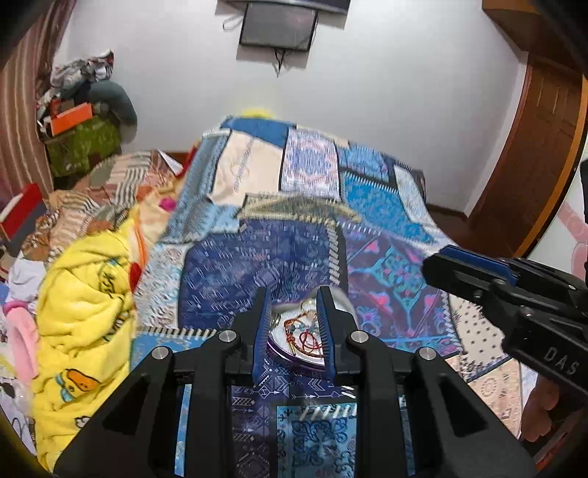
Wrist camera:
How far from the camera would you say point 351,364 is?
about 2.6 inches
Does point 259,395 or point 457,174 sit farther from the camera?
point 457,174
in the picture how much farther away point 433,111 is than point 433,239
about 27.2 inches
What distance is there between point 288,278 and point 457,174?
about 81.8 inches
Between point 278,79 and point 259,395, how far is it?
about 56.8 inches
